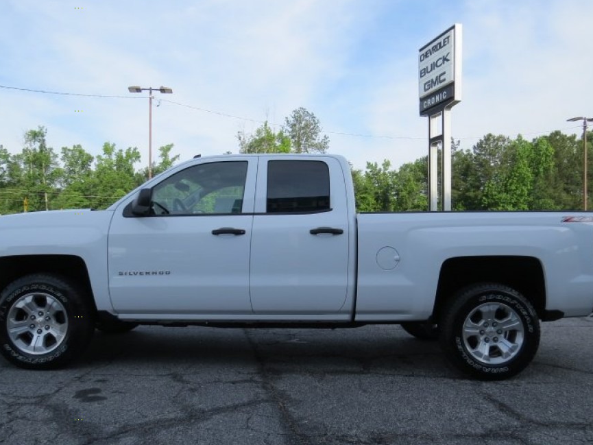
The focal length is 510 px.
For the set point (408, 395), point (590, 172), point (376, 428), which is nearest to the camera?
point (376, 428)

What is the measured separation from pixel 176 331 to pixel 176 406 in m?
3.08

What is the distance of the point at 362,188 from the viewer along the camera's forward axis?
131 ft

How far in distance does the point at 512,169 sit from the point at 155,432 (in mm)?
66086

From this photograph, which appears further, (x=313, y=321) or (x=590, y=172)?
(x=590, y=172)

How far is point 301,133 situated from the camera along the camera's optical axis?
59042mm

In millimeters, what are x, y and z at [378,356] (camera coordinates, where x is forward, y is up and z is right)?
(5189, -1368, 841)

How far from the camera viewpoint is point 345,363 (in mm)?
4847

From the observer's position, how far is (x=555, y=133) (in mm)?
70167

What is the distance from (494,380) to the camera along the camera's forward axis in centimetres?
426

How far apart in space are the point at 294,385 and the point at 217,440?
123cm

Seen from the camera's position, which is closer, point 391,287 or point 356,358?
point 391,287

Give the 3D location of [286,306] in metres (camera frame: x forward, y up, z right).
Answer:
(4.34, -0.72, -0.09)

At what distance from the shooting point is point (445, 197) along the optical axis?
11.8m

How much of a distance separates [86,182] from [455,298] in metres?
64.2

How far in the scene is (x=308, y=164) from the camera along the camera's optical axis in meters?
4.67

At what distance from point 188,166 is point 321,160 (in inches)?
47.9

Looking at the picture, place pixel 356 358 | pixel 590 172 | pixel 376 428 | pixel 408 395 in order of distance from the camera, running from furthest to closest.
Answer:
pixel 590 172 > pixel 356 358 > pixel 408 395 > pixel 376 428

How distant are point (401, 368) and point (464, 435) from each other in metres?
1.60

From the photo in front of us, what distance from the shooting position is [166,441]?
294cm

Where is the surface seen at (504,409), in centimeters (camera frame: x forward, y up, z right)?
(356, -131, 146)

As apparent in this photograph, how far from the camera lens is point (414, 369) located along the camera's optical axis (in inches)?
183
